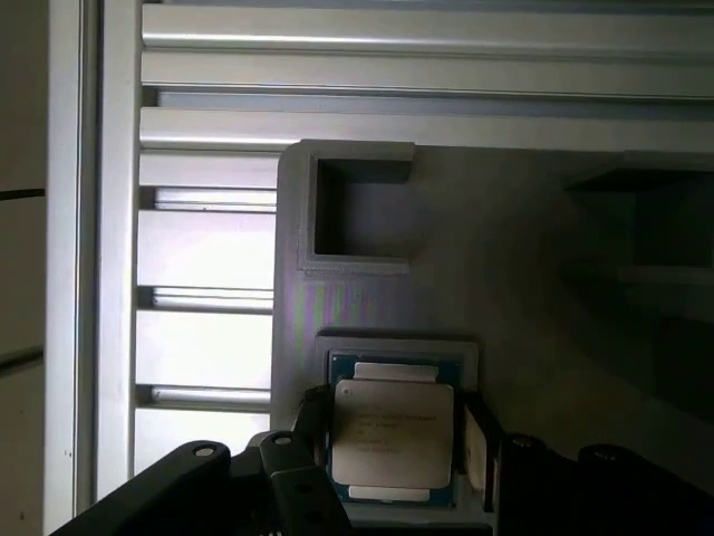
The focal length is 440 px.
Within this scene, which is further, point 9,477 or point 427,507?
point 9,477

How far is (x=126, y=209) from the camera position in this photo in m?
0.17

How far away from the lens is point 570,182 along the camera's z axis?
0.16 m

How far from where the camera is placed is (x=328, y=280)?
0.17 m

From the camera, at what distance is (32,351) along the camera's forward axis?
3.323 feet

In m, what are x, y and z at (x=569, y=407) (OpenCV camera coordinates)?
(0.080, 0.051, 0.166)

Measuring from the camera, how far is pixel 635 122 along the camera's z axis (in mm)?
167

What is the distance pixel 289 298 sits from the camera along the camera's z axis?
16.6 centimetres

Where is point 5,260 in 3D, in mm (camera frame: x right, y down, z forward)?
(-807, -29, 996)

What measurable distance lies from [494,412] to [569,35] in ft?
0.48

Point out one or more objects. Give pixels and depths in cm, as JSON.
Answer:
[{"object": "cpu", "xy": [393, 441], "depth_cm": 15.4}]

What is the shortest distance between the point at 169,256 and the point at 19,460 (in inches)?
47.54

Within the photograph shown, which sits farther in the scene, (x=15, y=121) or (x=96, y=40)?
(x=15, y=121)

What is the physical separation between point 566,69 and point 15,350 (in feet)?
4.08

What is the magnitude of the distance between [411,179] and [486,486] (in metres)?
0.10

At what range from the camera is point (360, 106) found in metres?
0.17

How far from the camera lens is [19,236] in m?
1.00
